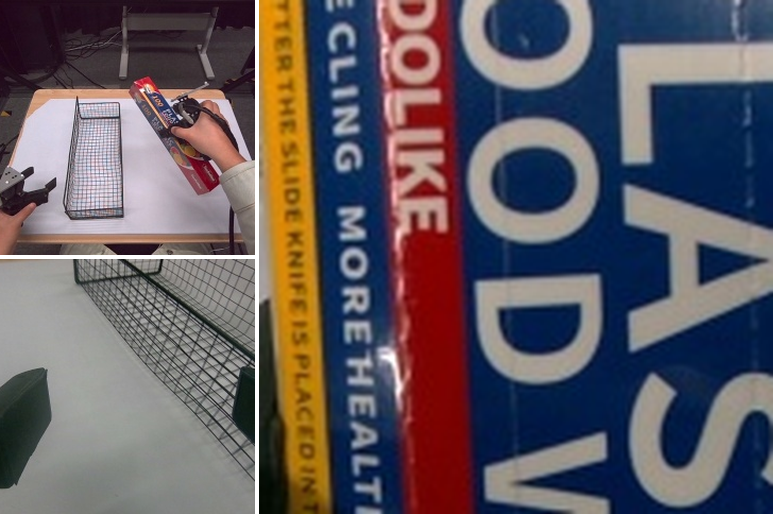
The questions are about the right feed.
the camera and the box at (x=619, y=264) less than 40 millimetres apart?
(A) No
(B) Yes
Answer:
A
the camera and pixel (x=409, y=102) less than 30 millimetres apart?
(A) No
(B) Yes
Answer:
A
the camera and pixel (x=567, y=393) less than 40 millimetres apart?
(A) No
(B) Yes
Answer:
A
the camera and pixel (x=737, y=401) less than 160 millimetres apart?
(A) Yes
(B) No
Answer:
A
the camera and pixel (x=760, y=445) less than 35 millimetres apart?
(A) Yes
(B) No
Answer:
B
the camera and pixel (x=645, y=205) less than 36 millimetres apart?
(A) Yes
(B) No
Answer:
B
